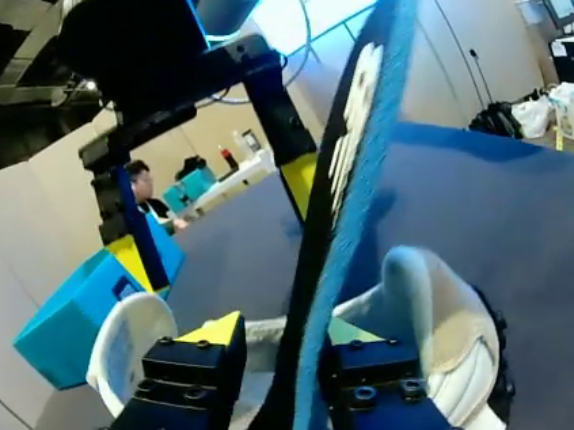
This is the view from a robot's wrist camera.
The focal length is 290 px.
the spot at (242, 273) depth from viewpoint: 44.1 centimeters
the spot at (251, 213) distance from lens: 68.3 centimeters
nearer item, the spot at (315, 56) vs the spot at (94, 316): the spot at (94, 316)
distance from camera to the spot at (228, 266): 49.4 centimeters
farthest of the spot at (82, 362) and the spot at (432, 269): the spot at (82, 362)
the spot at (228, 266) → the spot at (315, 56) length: 178.4 centimeters
